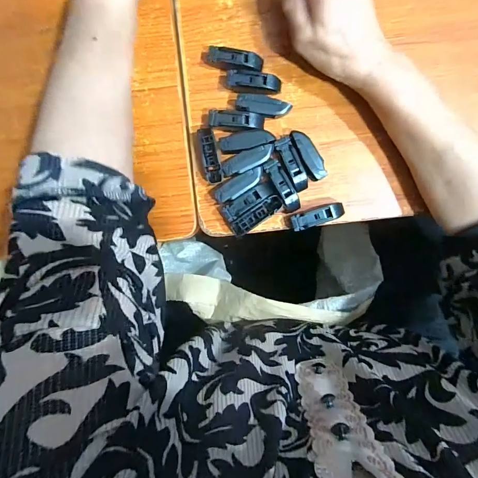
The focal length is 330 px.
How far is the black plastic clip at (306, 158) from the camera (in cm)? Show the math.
Edge pixels: (295, 130), (320, 180)
True size ≈ 5.6 cm
Size in the image = √((320 - 295)² + (180 - 130)²) = 56 px
Distance = focal length × true size / size in the image = 330 × 5.6 / 56 = 33.0 cm
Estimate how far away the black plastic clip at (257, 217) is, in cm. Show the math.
Edge pixels: (231, 229), (281, 201)
True size ≈ 5.7 cm
Size in the image = √((281 - 231)² + (229 - 201)²) = 57 px
Distance = focal length × true size / size in the image = 330 × 5.7 / 57 = 33.0 cm
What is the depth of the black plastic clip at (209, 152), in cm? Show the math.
Edge pixels: (203, 128), (214, 183)
True size ≈ 5.7 cm
Size in the image = √((214 - 203)² + (183 - 128)²) = 56 px
Distance = focal length × true size / size in the image = 330 × 5.7 / 56 = 33.6 cm
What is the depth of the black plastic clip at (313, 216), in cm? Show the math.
Edge pixels: (291, 225), (343, 208)
True size ≈ 5.6 cm
Size in the image = √((343 - 291)² + (225 - 208)²) = 55 px
Distance = focal length × true size / size in the image = 330 × 5.6 / 55 = 33.6 cm
